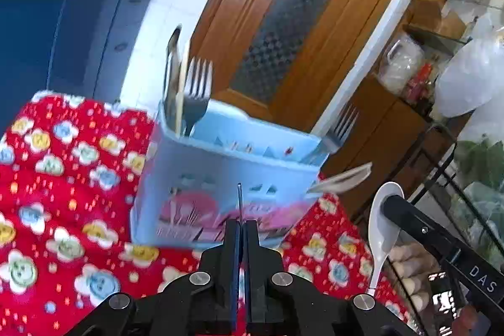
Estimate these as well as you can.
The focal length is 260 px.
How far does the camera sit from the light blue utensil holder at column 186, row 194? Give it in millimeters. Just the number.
205
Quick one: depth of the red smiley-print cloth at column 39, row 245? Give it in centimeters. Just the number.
17.4
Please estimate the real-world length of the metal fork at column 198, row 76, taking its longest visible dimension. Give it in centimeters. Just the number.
5.9
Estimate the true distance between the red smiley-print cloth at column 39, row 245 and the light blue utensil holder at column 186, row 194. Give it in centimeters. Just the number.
15.3
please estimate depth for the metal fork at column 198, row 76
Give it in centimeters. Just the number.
21.9
